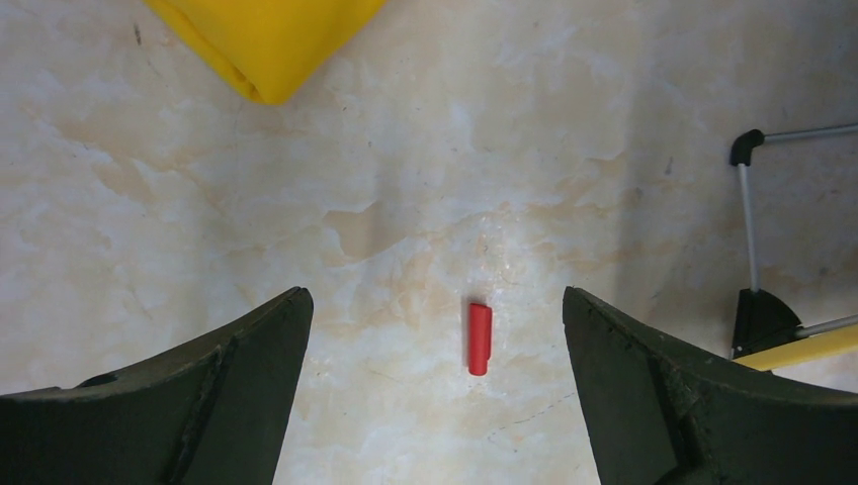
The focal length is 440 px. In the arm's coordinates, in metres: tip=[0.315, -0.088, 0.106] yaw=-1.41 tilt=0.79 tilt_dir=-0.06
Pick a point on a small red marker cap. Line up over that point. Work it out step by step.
Small red marker cap: pixel (478, 312)
Spot straight below the gripper: (401, 261)
Error right in the image ≈ 0.042 m
Error up in the image ≈ -0.029 m
Image right, in the arm's axes = (cos(yaw), sin(yaw)) = (cos(-1.41), sin(-1.41)) = (0.160, -0.987)
Image up, in the arm's axes = (-sin(yaw), cos(yaw)) = (0.987, 0.160)
Move = error right × image right + error up × image up = 0.042 × (0.160, -0.987) + (-0.029) × (0.987, 0.160) = (-0.022, -0.046) m
Target = tip + move = (0.315, -0.088) + (-0.022, -0.046) = (0.293, -0.134) m
Distance to move = √((-0.022)² + (-0.046)²) = 0.051 m
Already lined up (within 0.02 m)? 0.051 ≥ 0.02, so no
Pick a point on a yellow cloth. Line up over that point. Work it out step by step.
Yellow cloth: pixel (263, 40)
Spot straight below the gripper: (401, 261)
Error right in the image ≈ -0.061 m
Error up in the image ≈ 0.099 m
Image right, in the arm's axes = (cos(yaw), sin(yaw)) = (cos(-1.41), sin(-1.41)) = (0.160, -0.987)
Image up, in the arm's axes = (-sin(yaw), cos(yaw)) = (0.987, 0.160)
Move = error right × image right + error up × image up = -0.061 × (0.160, -0.987) + 0.099 × (0.987, 0.160) = (0.088, 0.076) m
Target = tip + move = (0.315, -0.088) + (0.088, 0.076) = (0.403, -0.012) m
Distance to move = √(0.088² + 0.076²) = 0.116 m
Already lined up (within 0.02 m)? 0.116 ≥ 0.02, so no
